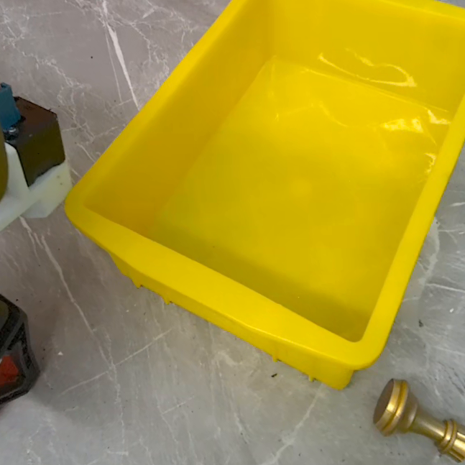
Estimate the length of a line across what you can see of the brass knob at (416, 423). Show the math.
Actual size ≈ 5.0 cm
Edges: (379, 396), (464, 459)
Size in pixels = sqrt((464 - 379)^2 + (459 - 396)^2) = 106 px
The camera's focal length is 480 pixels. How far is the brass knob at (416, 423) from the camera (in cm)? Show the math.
Distance from the camera = focal length * actual size / size in pixels = 480 * 5.0 / 106 = 22.6 cm
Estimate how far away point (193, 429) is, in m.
0.269
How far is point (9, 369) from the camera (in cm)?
26.4
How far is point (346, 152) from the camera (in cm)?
35.5
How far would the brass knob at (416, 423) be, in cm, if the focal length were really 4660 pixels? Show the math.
Distance from the camera = focal length * actual size / size in pixels = 4660 * 5.0 / 106 = 219.8 cm
